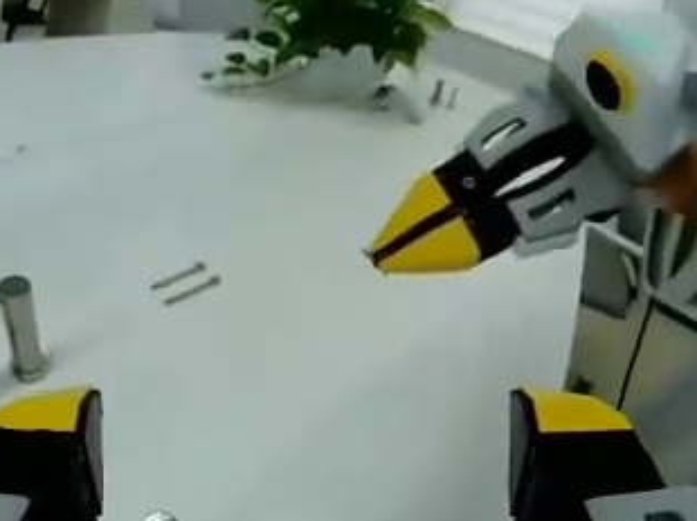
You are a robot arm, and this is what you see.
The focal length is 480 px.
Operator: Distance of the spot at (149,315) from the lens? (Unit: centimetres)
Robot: 31.2
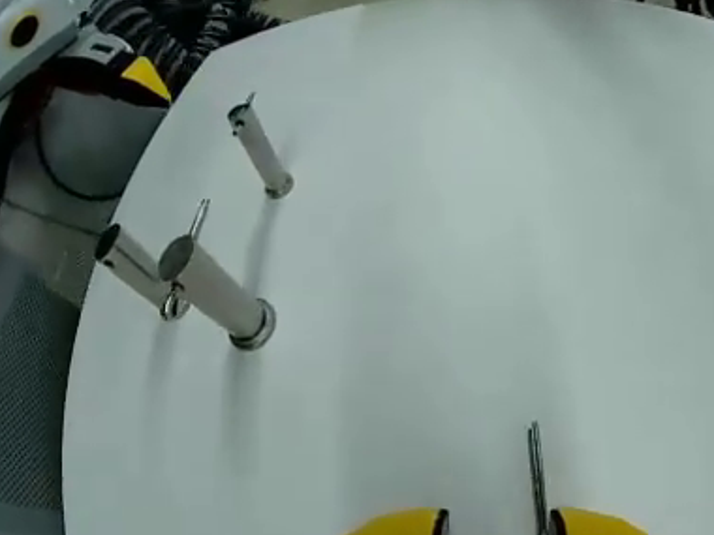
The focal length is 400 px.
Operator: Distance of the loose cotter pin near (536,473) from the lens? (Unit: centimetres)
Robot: 12.0
